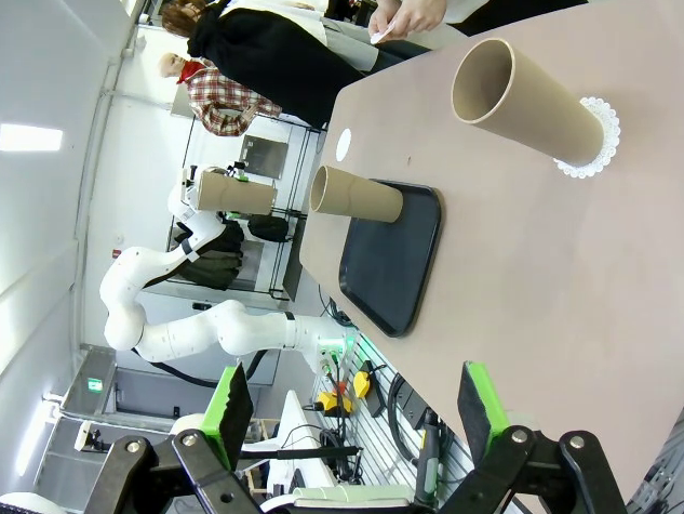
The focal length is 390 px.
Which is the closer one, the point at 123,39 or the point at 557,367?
the point at 557,367

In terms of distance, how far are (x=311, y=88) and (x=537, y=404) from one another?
185.8cm

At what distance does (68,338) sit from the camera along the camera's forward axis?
361.2 centimetres

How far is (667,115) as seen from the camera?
26.3 cm

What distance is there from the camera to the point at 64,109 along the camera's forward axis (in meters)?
2.673

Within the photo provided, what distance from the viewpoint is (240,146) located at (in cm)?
422.3

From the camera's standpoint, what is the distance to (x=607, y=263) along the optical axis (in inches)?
12.70

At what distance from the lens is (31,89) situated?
202.3 centimetres

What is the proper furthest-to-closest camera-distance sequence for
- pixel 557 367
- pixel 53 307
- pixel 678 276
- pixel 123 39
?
pixel 123 39 → pixel 53 307 → pixel 557 367 → pixel 678 276

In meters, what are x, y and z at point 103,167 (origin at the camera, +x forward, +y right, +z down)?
(3.802, -2.717, -1.040)

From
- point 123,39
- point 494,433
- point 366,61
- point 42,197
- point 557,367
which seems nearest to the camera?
point 494,433

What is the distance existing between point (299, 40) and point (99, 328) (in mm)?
4197

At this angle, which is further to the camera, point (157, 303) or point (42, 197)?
point (157, 303)

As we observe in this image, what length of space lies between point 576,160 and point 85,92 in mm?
4108

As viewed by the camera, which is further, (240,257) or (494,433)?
(240,257)

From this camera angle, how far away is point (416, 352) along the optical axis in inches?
23.72

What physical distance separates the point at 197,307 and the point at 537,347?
13.693ft

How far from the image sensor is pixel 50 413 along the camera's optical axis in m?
2.805

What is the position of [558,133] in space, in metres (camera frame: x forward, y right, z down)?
(0.313, 0.201, -0.116)

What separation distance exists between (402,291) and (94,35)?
382.9cm

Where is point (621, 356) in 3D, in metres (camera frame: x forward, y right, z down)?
(0.289, 0.260, 0.090)

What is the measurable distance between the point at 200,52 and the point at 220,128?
22.70 inches

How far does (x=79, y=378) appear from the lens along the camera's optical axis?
3.682 meters
